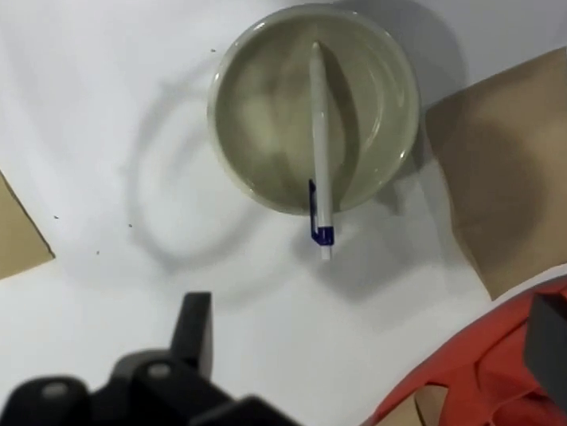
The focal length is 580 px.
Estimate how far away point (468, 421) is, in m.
0.504
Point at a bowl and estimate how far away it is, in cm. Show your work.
Position in the image: (258, 105)
Edges: (208, 118), (418, 99)
Span in pixels = sqrt((418 - 208)^2 + (118 - 99)^2) = 211 px
Actual span: about 13.6 cm
Distance = focal length * actual span / span in pixels = 580 * 13.6 / 211 = 37.4 cm
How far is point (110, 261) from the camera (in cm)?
47.5
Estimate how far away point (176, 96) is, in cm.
41.6
